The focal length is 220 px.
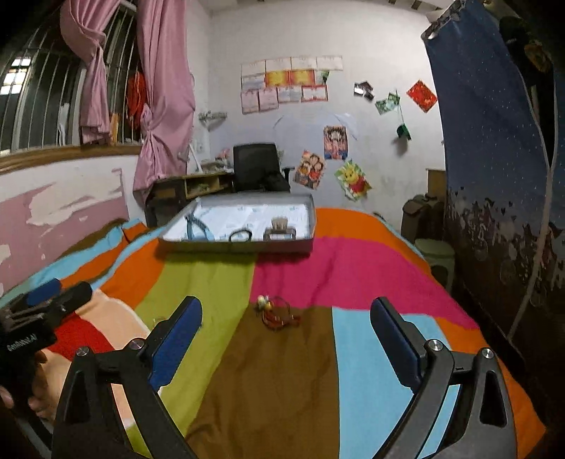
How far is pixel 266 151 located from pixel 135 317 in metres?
2.08

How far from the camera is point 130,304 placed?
1.078ft

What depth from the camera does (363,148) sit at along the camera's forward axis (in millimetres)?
2057

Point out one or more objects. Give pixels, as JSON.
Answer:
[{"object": "red cord bracelet", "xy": [278, 314]}]

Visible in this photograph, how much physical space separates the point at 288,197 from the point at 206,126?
2149 mm

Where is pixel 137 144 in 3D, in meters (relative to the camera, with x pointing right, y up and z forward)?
(-1.049, 0.677, 1.194)

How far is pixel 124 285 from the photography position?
37.6cm

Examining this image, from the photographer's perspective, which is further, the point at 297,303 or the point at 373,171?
the point at 373,171

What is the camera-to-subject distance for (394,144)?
6.499 feet

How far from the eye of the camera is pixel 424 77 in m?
1.63

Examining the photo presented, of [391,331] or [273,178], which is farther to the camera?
[273,178]

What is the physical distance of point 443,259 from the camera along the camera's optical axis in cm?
88.5

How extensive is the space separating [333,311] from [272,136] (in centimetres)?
222.0

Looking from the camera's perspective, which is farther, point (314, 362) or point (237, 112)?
point (237, 112)

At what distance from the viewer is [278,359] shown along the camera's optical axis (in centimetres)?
24.7

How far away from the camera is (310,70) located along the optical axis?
185.5 cm

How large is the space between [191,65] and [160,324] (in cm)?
266.3

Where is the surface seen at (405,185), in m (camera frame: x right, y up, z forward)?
(1.349, 0.590, 2.092)
